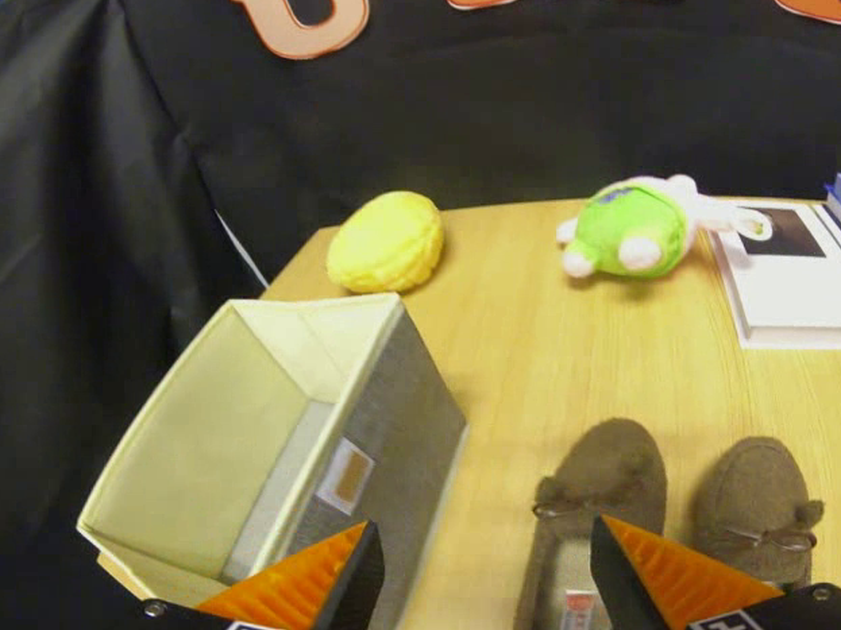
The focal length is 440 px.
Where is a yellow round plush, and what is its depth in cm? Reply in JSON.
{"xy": [385, 242], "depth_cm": 52.5}
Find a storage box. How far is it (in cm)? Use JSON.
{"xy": [281, 449], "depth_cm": 40.8}
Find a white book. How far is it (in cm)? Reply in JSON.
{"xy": [801, 274], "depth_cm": 38.8}
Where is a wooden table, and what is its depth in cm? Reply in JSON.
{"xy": [524, 383], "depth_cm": 43.4}
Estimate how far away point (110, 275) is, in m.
0.69
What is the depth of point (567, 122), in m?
0.63
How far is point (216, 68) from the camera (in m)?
0.62
